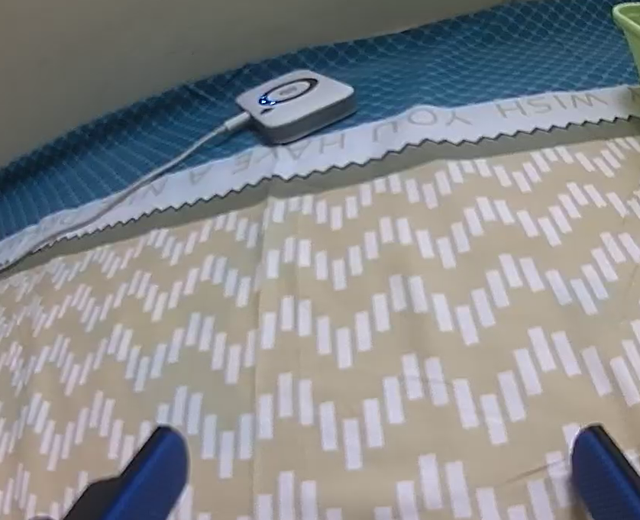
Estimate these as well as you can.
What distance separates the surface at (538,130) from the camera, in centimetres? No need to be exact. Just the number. 21
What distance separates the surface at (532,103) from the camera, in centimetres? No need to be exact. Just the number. 23
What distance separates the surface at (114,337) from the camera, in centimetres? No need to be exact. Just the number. 19
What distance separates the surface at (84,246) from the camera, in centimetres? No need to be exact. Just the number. 26
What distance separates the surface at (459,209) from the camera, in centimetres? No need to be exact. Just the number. 18
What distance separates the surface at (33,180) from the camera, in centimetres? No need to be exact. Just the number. 39
